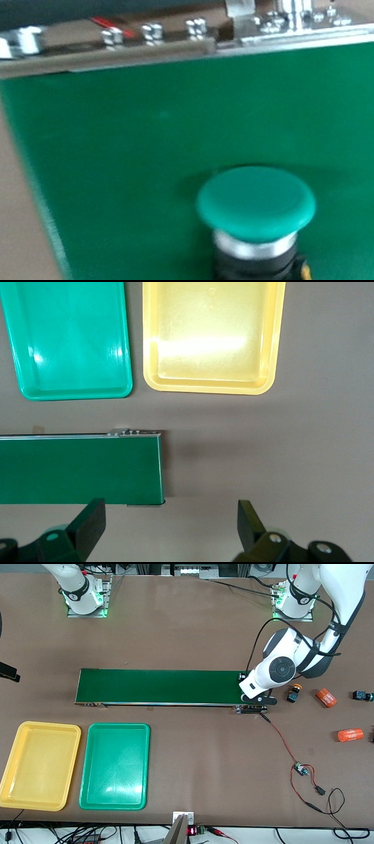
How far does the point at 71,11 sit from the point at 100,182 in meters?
0.061

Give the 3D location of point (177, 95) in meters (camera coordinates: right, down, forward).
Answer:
(-0.003, -0.015, 0.158)

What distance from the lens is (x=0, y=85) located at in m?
0.163

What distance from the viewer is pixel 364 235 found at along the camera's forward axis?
17.2 cm

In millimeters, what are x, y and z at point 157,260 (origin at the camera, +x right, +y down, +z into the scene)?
(-12, 49, 184)

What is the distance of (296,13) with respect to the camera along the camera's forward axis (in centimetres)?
17.0

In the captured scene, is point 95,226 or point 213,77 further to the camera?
point 95,226

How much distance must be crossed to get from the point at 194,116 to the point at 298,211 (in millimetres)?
49

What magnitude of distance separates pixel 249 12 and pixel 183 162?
0.216 ft

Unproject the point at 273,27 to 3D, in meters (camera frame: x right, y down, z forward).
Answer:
(0.031, -0.040, 0.161)

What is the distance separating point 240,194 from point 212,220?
1.4cm

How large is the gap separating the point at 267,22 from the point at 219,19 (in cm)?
4.4

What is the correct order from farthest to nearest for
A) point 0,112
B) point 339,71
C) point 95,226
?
point 0,112
point 95,226
point 339,71

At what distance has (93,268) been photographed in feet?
0.618

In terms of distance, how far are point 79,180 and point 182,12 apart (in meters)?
0.087

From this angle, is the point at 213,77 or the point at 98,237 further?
the point at 98,237

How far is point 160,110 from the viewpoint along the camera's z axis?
160mm

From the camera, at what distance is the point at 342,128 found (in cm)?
15.7

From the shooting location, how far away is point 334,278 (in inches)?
7.07

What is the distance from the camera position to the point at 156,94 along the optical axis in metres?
0.158

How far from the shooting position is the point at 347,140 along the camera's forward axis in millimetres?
159

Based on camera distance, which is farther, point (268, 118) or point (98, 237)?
point (98, 237)

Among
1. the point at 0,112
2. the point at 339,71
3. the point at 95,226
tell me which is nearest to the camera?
the point at 339,71
